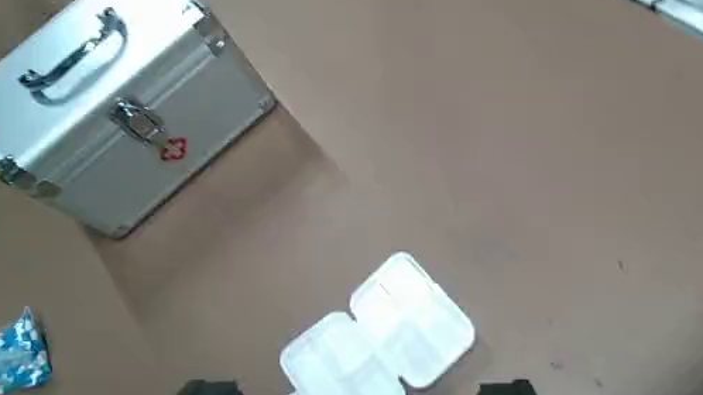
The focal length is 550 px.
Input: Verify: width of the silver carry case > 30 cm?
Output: No
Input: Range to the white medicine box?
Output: Roughly 48.0 cm
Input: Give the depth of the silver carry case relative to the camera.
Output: Roughly 50.3 cm
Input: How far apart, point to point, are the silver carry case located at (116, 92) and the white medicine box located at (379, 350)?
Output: Roughly 33.9 cm
